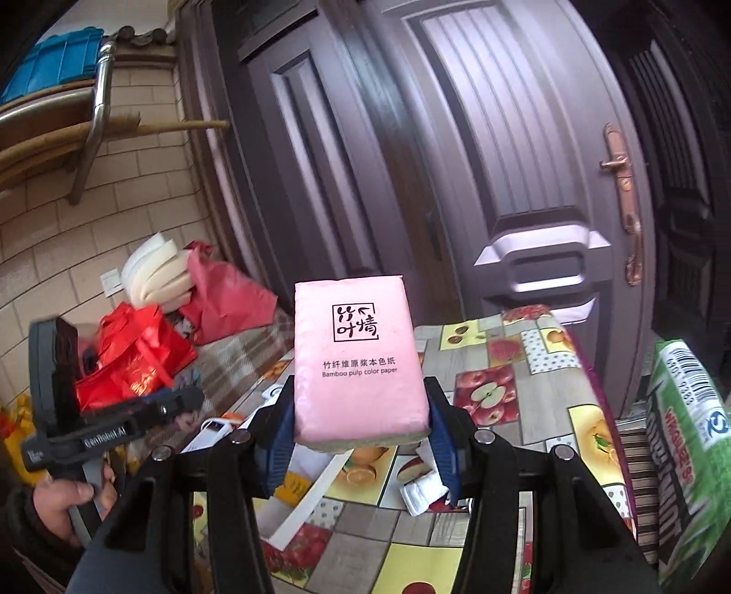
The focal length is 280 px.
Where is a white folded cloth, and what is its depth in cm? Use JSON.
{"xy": [423, 494], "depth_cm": 30.2}
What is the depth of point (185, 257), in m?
0.763
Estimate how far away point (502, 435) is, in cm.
37.3
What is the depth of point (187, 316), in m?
0.841
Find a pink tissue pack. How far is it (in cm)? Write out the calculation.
Pixel: (359, 361)
Edges: (294, 369), (417, 360)
Span in pixels = sqrt((417 - 294)^2 + (369 - 360)^2) = 123 px
Physical span ≈ 4.6 cm
Depth = focal length * physical span / span in pixels = 280 * 4.6 / 123 = 10.5 cm
